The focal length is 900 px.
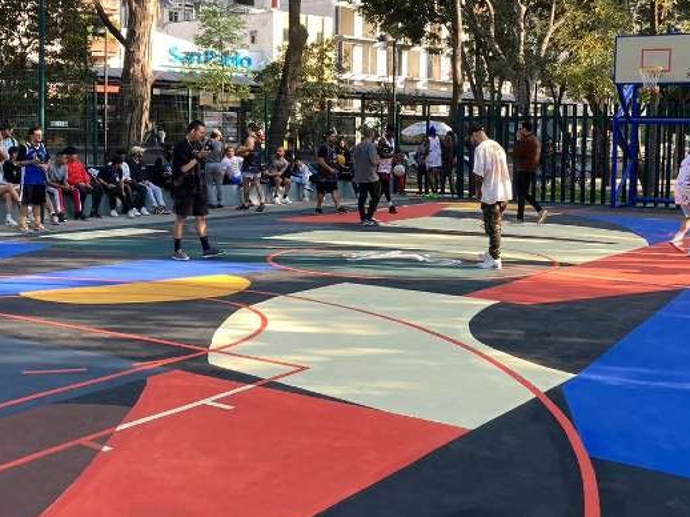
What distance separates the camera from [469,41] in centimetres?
3227

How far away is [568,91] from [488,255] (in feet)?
76.7

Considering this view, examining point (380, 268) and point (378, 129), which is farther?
point (378, 129)

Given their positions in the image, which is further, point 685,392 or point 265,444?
point 685,392

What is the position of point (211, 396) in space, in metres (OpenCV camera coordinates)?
(-0.90, 0.93, 6.28)

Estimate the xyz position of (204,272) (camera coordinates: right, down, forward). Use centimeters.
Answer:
(-175, 16, 1141)

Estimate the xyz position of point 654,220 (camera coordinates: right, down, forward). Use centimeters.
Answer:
(637, -77, 1813)

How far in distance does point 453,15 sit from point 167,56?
14.5m

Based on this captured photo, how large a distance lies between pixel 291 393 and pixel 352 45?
53.1 meters

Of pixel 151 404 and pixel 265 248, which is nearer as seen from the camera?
pixel 151 404

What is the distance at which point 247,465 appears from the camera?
199 inches

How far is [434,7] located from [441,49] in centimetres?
521

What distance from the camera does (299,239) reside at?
14.7 meters

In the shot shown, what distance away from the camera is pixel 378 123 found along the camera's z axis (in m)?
26.3

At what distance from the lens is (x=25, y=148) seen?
16.3 meters

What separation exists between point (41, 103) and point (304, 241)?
6891mm

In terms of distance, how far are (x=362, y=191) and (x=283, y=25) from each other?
3793 cm

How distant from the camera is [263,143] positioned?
75.4 feet

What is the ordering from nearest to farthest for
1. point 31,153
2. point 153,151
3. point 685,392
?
point 685,392 < point 31,153 < point 153,151

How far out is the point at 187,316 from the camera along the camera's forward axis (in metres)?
8.80

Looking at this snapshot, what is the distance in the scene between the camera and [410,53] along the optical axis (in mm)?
62091

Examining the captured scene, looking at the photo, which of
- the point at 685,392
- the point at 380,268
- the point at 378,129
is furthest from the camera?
the point at 378,129

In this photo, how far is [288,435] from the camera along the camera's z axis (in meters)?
5.55
